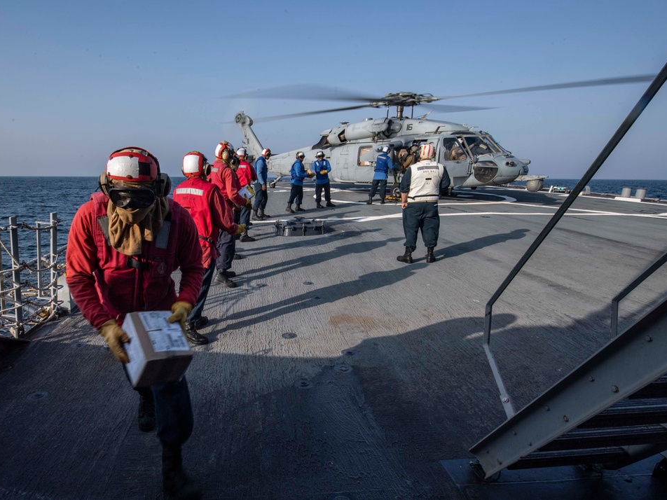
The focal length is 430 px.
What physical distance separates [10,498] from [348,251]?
6.15m

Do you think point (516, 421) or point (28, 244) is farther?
point (28, 244)

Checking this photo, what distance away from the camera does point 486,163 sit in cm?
1456

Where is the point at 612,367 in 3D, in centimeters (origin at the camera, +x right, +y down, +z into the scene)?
(106, 45, 163)

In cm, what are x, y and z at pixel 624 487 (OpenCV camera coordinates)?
(157, 128, 232)

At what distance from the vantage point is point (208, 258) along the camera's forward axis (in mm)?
4431

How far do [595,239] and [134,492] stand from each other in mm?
9292

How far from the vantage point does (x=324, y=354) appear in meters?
3.82

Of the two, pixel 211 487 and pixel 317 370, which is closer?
pixel 211 487

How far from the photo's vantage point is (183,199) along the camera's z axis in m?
4.59

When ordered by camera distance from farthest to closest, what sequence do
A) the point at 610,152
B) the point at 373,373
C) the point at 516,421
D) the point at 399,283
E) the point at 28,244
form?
1. the point at 28,244
2. the point at 399,283
3. the point at 373,373
4. the point at 516,421
5. the point at 610,152

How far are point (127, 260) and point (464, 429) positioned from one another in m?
2.33

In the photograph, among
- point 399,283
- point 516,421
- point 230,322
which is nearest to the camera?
point 516,421

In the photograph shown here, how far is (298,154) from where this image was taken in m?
12.2

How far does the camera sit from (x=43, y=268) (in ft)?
15.4

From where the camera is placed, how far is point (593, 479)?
238 centimetres

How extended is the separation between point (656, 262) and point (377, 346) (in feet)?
7.84

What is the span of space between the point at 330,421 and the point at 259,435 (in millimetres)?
476

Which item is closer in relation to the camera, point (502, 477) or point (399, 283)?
point (502, 477)

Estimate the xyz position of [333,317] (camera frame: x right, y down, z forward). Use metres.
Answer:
(0.00, 0.74, 4.73)

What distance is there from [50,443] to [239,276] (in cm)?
377

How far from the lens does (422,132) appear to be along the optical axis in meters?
16.0

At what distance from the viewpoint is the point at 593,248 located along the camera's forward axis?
791 centimetres
